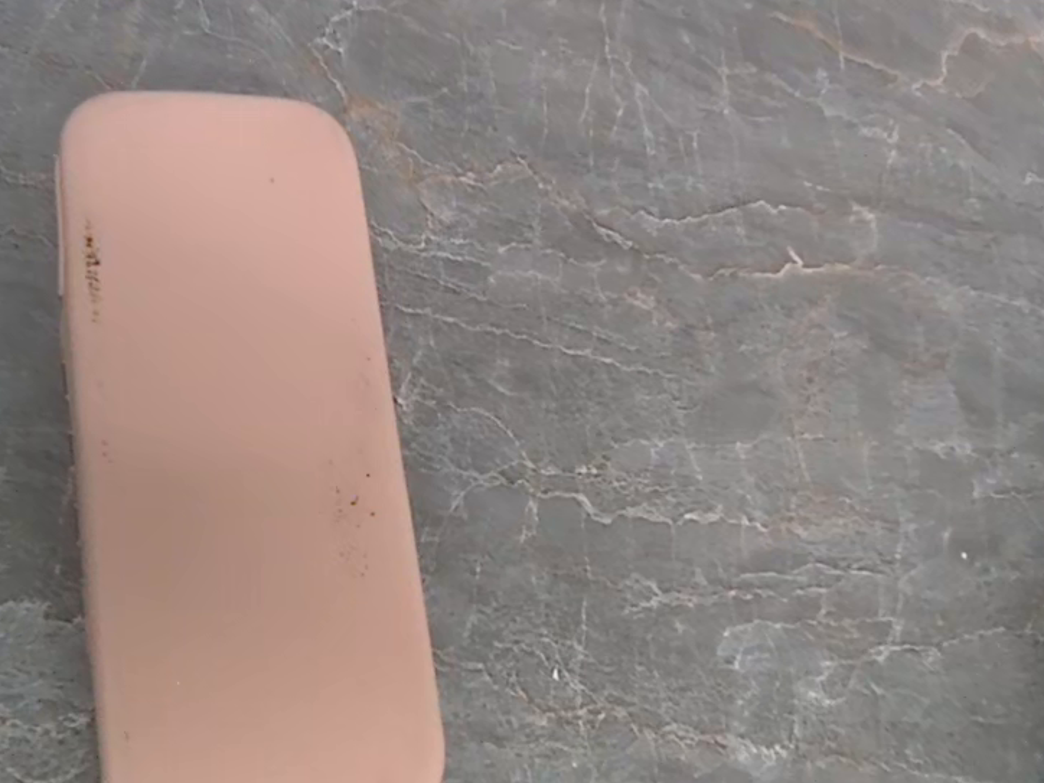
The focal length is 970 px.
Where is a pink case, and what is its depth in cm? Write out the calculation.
Pixel: (250, 542)
Endpoints: (77, 495), (401, 461)
Apparent size = √((401 − 77)² + (495 − 461)²) = 326 px
Real size ≈ 6.8 cm
Distance = focal length × real size / apparent size = 970 × 6.8 / 326 = 20.2 cm
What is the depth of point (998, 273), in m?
0.36
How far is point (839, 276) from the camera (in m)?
0.33
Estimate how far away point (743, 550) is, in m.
0.29
